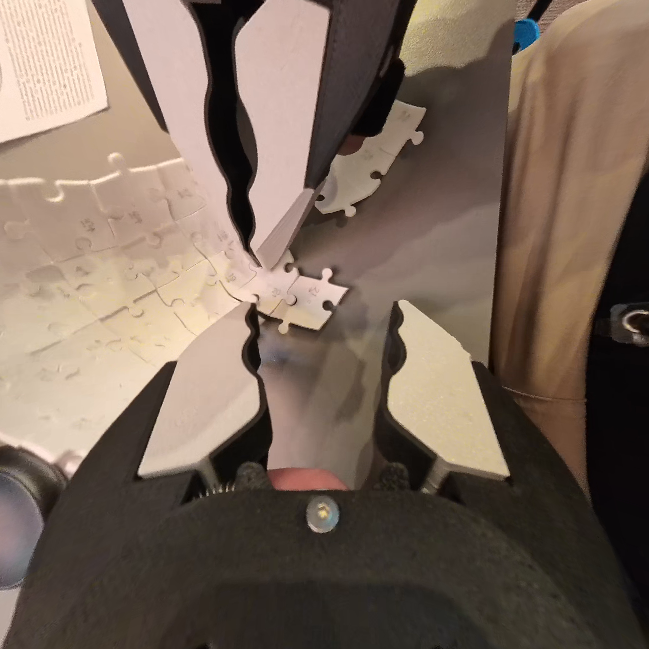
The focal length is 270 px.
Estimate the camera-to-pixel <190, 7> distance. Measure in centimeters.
6.9cm
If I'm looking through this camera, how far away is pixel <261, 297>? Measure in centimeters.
15.2cm
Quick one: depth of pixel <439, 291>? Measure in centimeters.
14.1cm
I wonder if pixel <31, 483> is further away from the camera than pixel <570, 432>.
yes
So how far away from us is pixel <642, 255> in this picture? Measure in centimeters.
11.3cm
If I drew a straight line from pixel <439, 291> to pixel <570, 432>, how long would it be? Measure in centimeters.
9.1cm
